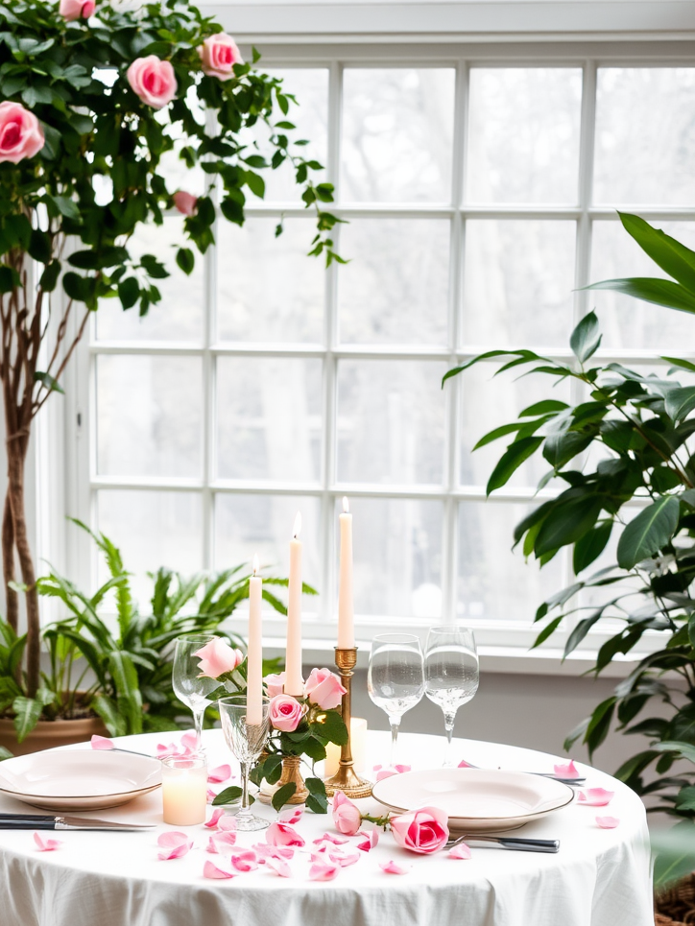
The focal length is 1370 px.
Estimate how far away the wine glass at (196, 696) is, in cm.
196.4
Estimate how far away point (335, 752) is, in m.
2.059
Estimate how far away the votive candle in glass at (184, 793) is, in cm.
186.1
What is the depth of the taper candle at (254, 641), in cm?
180.6
